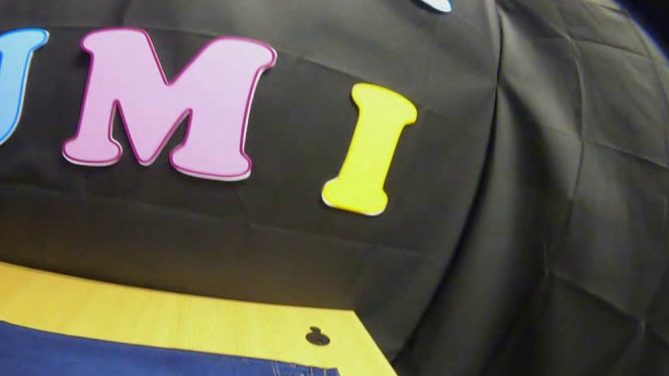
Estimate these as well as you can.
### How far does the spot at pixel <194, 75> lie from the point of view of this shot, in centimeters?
52.1cm.

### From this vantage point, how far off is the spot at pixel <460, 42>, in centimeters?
78.1cm.

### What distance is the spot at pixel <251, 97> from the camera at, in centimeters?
57.1cm.

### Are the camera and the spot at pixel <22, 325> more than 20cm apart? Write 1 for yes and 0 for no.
1

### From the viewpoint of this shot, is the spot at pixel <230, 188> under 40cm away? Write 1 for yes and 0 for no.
0

